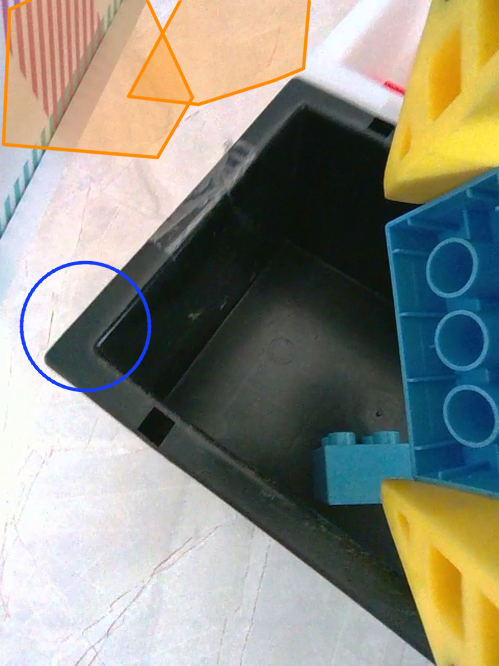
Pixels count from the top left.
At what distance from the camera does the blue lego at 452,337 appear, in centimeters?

8.6 cm

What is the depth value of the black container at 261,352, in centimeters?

18.1 cm

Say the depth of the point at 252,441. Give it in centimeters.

16.9 cm

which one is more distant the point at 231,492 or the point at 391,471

the point at 391,471

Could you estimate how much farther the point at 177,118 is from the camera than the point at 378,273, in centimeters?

5.2 cm

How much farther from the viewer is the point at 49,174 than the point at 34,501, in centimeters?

6.5 cm

